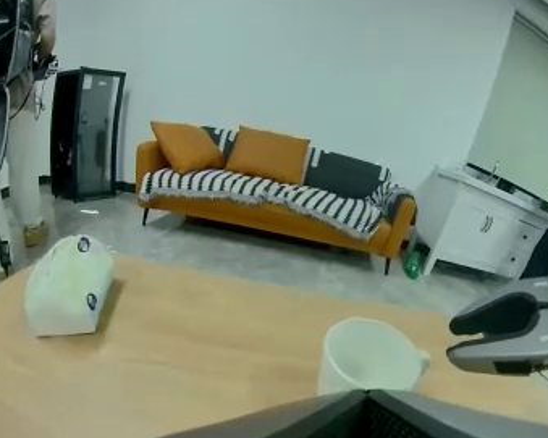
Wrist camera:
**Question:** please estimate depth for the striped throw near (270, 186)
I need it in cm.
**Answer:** 147 cm

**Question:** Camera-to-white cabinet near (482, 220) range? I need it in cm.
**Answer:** 130 cm

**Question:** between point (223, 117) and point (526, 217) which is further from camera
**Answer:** Point (223, 117)

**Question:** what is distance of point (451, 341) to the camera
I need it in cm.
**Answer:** 32 cm

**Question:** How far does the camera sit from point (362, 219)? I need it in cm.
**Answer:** 133 cm

